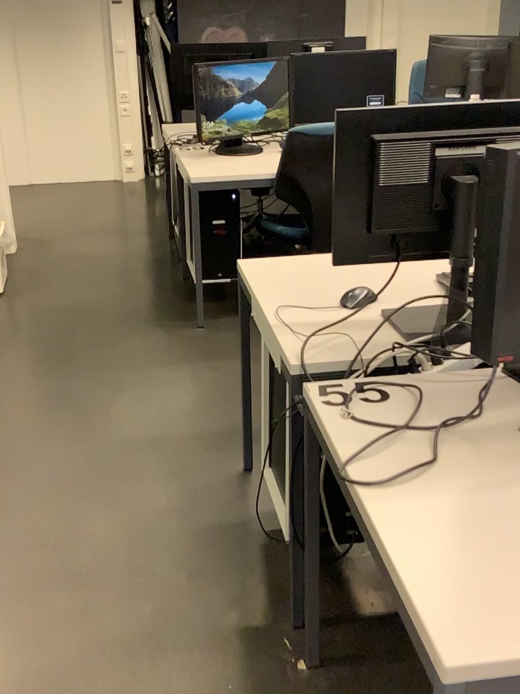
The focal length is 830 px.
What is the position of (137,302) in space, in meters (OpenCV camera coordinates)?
(-0.63, -0.23, 4.29)

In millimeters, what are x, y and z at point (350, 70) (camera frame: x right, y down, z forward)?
(464, -1420, 4287)

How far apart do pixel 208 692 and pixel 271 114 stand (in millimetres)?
3067

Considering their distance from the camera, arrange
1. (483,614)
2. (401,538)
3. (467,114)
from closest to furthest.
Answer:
(483,614)
(401,538)
(467,114)

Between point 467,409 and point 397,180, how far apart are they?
1.87 ft

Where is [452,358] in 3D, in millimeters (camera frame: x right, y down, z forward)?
(410, 23, 1795)

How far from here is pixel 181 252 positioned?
4.04 m

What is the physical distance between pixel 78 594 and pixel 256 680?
563mm

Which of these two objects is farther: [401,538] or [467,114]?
[467,114]

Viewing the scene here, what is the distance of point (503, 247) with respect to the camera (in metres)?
1.40

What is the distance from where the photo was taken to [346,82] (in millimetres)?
4288

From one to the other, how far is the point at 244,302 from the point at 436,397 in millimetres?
1123

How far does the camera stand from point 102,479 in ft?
9.05

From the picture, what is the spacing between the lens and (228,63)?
161 inches

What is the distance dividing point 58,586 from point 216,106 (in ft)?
8.73

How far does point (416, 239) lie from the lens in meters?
1.93

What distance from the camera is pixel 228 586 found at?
226cm

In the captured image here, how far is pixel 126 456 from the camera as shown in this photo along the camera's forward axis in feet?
9.52

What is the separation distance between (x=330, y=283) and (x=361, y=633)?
0.91 metres

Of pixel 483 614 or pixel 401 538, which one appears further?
pixel 401 538

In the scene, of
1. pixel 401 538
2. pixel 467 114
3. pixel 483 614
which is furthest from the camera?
pixel 467 114

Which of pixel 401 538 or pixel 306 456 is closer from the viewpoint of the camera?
pixel 401 538

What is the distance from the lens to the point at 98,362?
11.9ft
